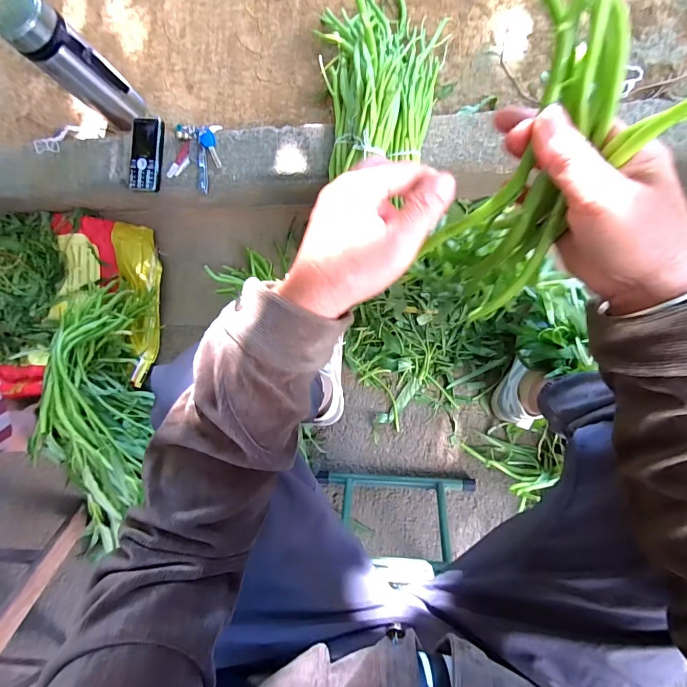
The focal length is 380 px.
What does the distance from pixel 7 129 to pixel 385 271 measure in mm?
1033

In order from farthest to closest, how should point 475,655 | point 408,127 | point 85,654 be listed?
point 408,127
point 475,655
point 85,654

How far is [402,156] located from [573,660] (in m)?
0.600

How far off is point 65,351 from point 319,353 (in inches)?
26.31

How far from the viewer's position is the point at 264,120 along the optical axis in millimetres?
716

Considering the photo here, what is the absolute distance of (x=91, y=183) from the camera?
71.3 cm

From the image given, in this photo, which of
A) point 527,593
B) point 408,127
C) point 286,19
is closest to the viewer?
point 527,593

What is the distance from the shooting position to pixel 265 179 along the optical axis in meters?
0.658

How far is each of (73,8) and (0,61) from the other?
0.668 ft

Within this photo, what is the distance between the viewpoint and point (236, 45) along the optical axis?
0.720m

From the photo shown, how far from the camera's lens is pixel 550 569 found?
331 millimetres

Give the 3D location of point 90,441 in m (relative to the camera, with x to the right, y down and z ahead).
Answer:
(-0.462, 0.178, 0.700)

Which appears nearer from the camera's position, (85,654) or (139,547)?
(85,654)

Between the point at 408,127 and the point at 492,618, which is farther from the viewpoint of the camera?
the point at 408,127

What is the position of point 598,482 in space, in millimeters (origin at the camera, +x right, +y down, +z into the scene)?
(199, 107, 307)

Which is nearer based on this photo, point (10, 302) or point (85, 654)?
point (85, 654)

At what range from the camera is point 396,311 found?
72.4 centimetres

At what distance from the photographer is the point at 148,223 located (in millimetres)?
844

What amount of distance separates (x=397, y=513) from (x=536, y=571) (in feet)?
1.493

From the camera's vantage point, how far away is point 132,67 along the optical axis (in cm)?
75.0

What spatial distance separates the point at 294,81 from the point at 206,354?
2.217ft

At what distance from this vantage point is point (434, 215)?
9.13 inches

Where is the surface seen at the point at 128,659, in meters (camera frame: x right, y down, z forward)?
(-0.115, 0.169, 0.210)
